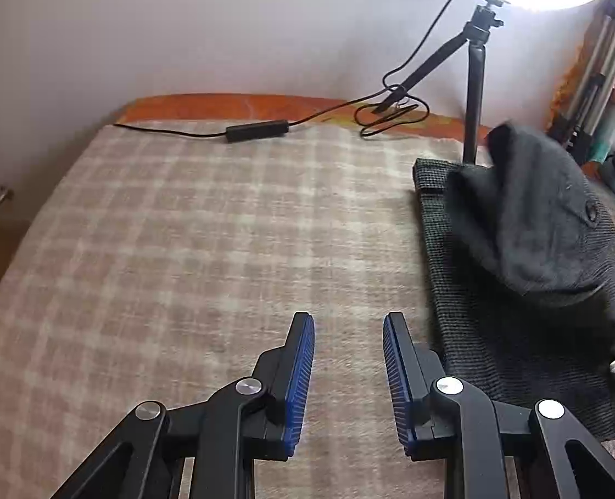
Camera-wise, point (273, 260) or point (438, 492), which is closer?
point (438, 492)
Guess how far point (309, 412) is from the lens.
18.0 cm
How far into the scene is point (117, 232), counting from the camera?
26.0 cm
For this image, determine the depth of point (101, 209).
27.5 cm
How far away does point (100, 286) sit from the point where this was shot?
22.3 cm
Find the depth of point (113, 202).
28.3 cm
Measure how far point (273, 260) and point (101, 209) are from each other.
17.6 cm
